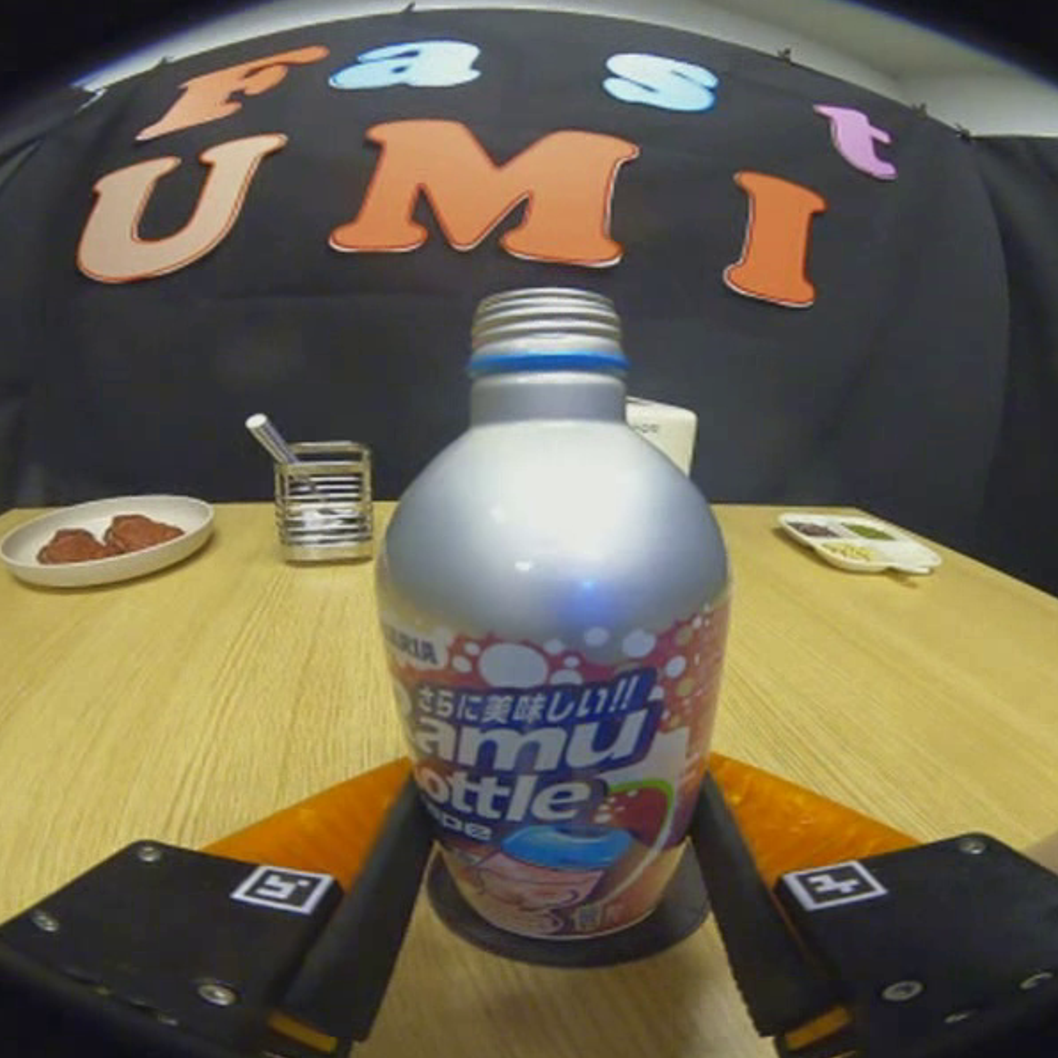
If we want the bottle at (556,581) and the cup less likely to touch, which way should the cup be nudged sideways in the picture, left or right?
left
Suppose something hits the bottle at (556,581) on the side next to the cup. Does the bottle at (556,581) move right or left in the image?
right
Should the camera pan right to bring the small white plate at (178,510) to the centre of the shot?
no
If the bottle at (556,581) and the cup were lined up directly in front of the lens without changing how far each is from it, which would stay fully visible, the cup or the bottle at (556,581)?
the bottle
